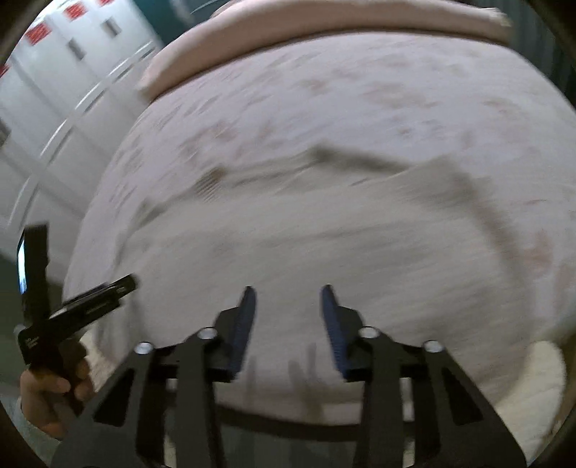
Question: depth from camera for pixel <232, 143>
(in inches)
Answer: Around 13.3 inches

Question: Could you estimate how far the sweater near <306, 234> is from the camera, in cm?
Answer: Around 19.5 centimeters

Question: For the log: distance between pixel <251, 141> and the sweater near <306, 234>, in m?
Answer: Around 0.206 meters

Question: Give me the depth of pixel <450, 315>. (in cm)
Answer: Around 12.5 centimeters

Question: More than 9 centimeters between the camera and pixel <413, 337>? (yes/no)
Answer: Yes

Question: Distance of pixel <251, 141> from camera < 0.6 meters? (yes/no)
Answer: Yes

